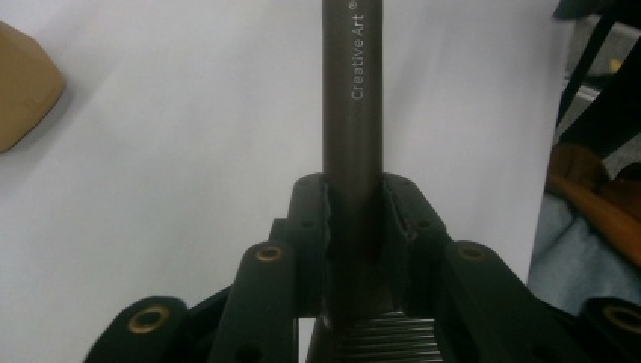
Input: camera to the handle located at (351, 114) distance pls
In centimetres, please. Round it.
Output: Approx. 8 centimetres
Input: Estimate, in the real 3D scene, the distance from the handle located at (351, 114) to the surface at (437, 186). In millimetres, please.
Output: Approx. 147 millimetres
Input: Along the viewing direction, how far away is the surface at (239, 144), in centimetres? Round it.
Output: Approx. 21 centimetres
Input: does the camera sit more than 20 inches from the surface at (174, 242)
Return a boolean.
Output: False
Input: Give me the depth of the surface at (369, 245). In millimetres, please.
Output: Approx. 84 millimetres
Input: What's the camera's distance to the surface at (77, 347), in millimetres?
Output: Approx. 160 millimetres
